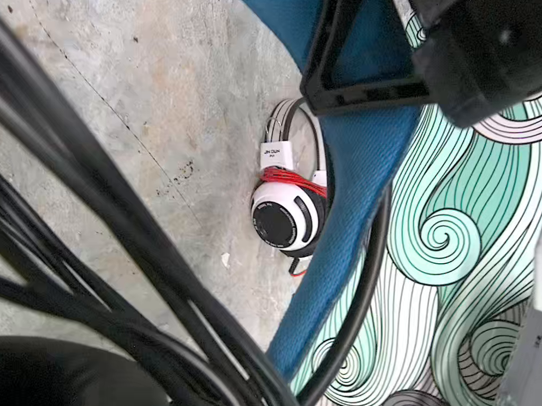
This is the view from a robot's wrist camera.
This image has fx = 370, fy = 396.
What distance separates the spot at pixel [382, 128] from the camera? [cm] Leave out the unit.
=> 13.9
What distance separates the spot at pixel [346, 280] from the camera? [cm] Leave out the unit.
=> 14.2
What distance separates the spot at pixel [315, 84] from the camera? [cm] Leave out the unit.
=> 15.6
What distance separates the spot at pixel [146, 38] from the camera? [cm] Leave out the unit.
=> 36.1
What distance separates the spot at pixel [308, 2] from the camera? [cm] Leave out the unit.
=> 13.5
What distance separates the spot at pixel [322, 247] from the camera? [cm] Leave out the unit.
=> 14.6
